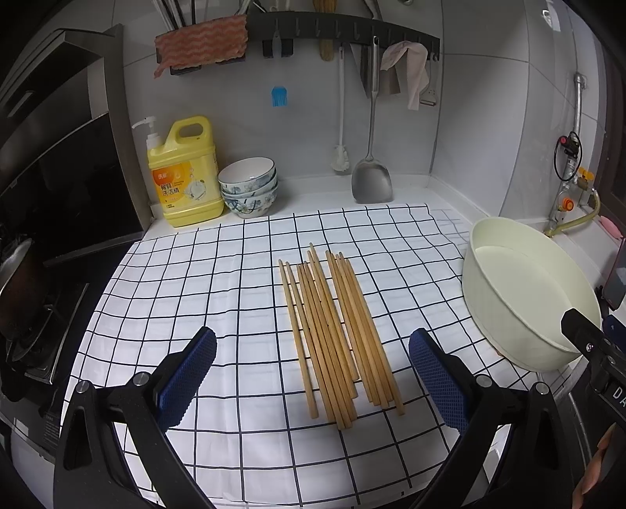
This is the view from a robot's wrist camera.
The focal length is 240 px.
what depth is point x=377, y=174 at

475 millimetres

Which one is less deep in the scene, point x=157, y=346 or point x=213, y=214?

Point x=157, y=346

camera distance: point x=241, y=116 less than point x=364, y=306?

No

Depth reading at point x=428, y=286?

324 millimetres

